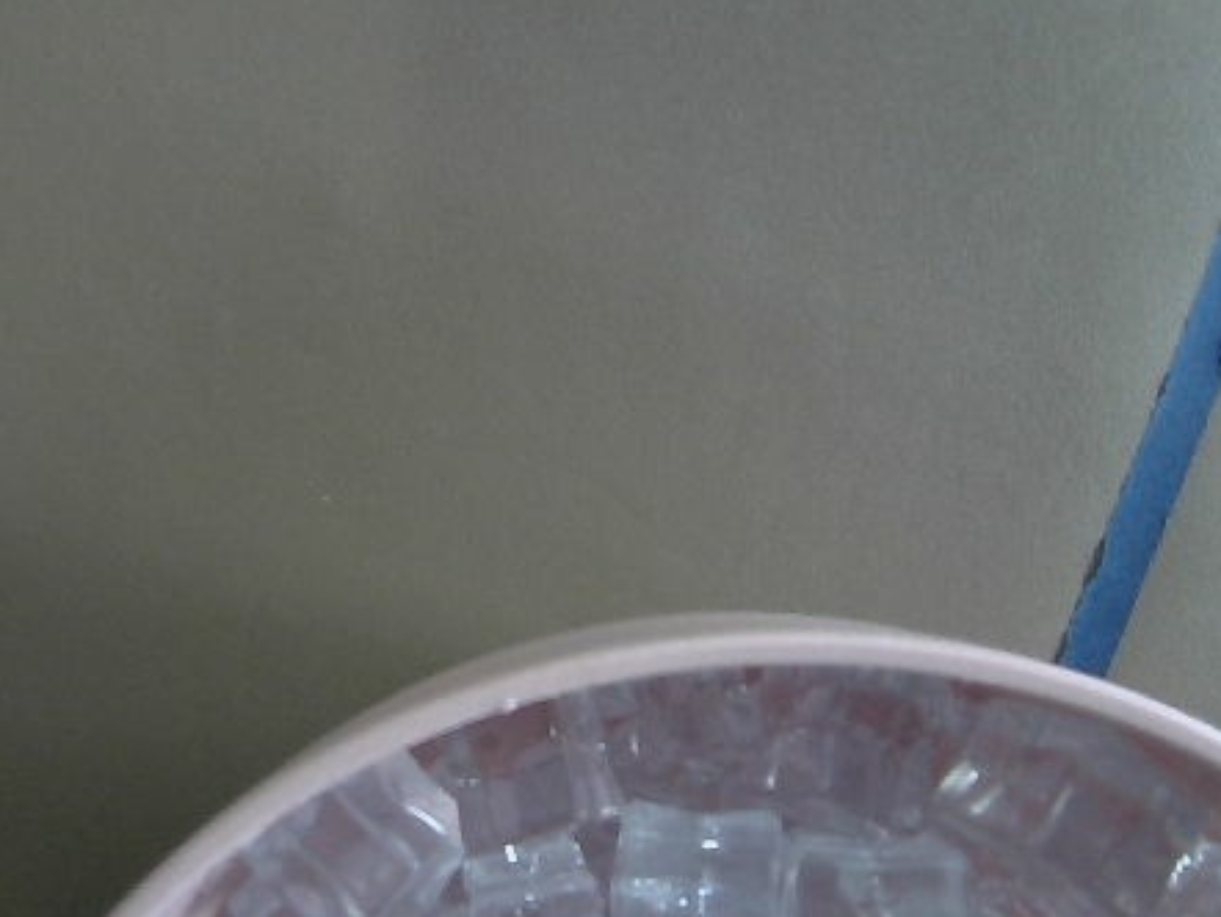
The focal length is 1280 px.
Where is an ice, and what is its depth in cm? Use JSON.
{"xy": [691, 893], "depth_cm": 18.4}
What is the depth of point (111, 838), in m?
0.244
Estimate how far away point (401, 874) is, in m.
0.185
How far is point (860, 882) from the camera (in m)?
0.180
